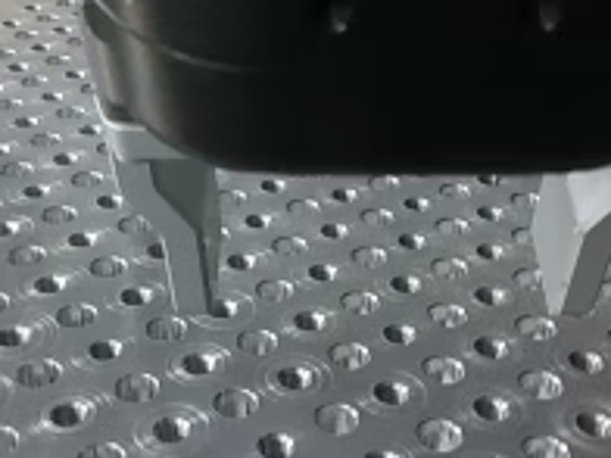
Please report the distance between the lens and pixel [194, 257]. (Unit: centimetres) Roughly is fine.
17
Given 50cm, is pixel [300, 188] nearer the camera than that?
Yes
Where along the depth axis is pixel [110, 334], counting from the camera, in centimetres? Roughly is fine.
20
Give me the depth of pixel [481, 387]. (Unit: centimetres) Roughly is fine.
19
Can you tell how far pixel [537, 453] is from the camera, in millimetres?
178
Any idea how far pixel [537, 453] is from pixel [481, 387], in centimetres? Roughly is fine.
2
